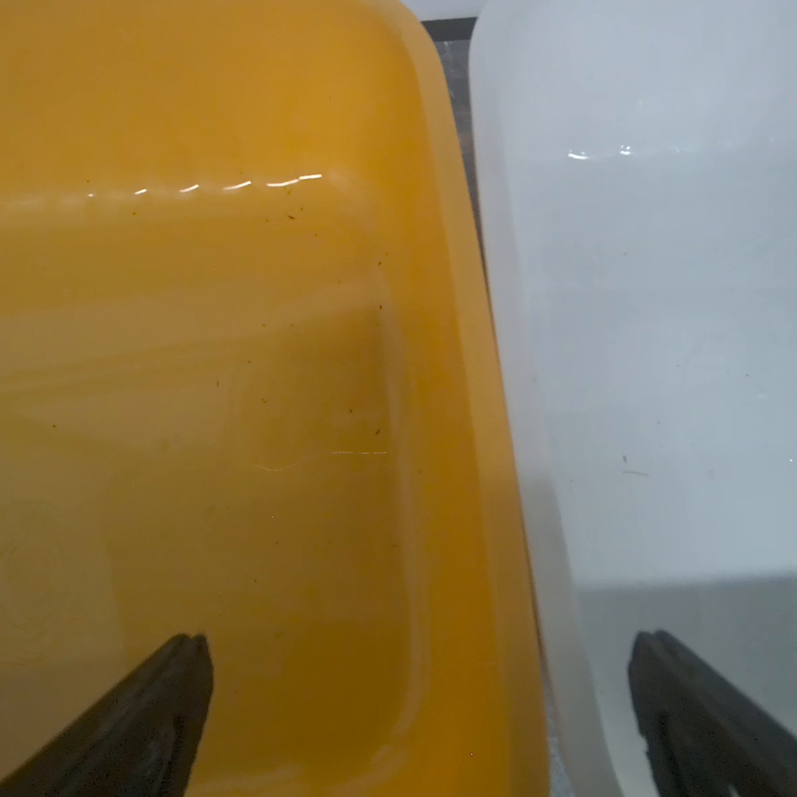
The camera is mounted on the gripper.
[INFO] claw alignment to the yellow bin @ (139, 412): Left by 10 cm; up by 1 cm.
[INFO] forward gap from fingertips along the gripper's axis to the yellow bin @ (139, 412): 9 cm.
